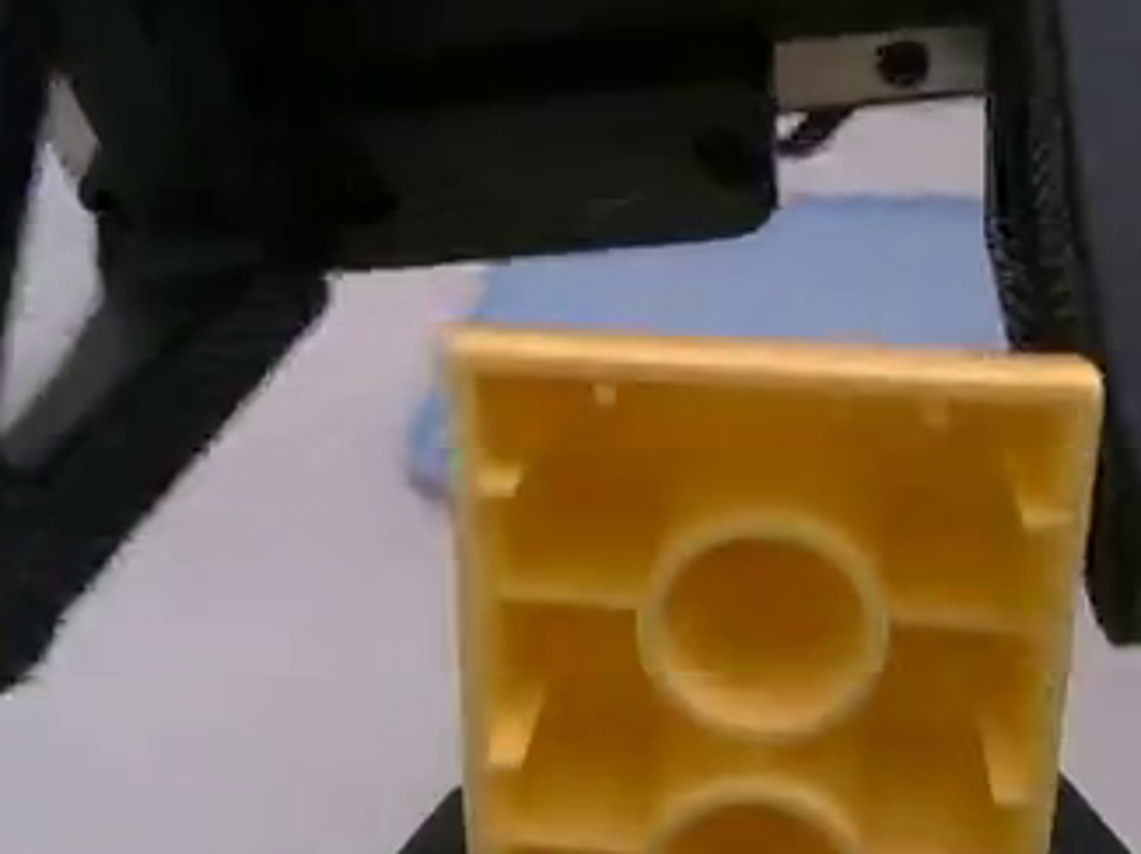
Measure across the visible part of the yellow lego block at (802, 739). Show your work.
True size ~ 3.3 cm
Endpoints: (463, 721), (1057, 754)
Apparent size = sqrt((1057 - 463)**2 + (754 - 721)**2) = 595 px
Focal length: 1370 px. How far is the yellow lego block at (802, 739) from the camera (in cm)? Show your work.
Depth = focal length * true size / apparent size = 1370 * 3.3 / 595 = 7.6 cm
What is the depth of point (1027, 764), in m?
0.075
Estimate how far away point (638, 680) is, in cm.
7.7
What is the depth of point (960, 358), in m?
0.070
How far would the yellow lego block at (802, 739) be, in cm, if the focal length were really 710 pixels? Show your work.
Depth = focal length * true size / apparent size = 710 * 3.3 / 595 = 3.9 cm
